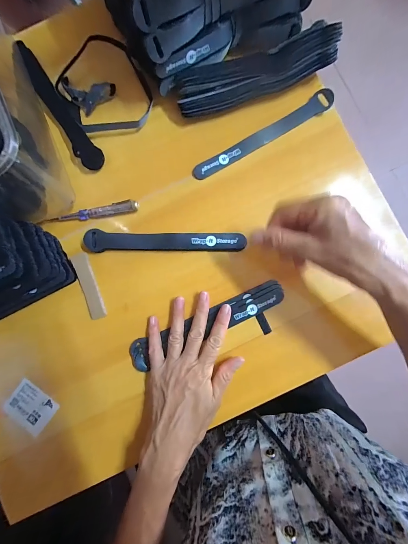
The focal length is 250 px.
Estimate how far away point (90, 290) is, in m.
0.322
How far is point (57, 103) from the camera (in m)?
0.332
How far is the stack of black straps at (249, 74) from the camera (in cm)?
31.5
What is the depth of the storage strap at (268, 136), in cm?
32.9
